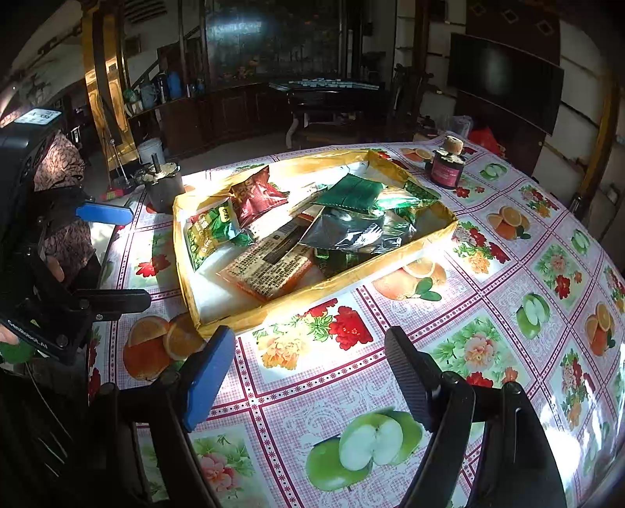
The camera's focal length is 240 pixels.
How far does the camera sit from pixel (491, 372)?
Looks like 15.1 cm.
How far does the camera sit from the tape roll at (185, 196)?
No tape roll in view, so I can't say.
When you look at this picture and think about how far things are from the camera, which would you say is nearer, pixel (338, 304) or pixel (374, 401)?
Pixel (374, 401) is in front.
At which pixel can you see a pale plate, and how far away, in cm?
This image doesn't seem to have a pale plate in it.
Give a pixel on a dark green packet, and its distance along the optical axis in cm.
(350, 194), 21.4 cm
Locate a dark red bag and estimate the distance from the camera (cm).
(258, 194), 20.8 cm
